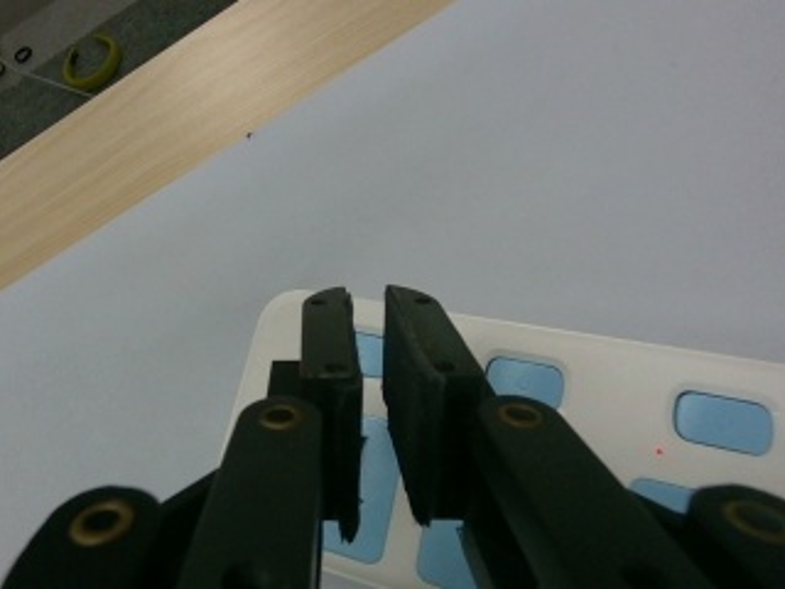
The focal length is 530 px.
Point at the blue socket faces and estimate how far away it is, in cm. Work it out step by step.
Pixel: (724, 420)
Edge pixels: (718, 448), (728, 395)
Span in the image = √((728 - 718)² + (448 - 395)²) = 54 px
Actual span ≈ 1.2 cm
Distance from the camera = focal length × actual span / span in the image = 530 × 1.2 / 54 = 11.8 cm
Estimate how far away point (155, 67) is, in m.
0.28
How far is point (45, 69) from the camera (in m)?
1.42
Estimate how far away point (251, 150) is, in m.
0.22
